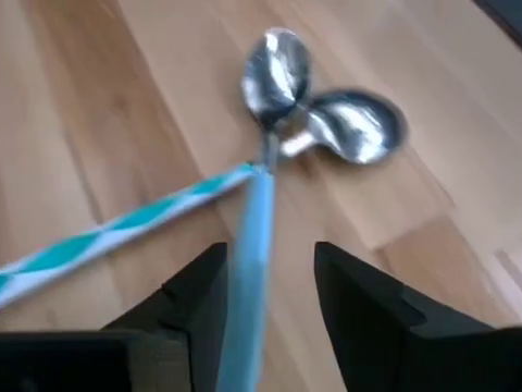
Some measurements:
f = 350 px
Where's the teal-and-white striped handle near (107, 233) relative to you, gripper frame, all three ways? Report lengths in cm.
5.8 left / 0.0 up / 1.4 forward
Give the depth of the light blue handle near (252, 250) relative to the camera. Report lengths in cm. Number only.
12.3
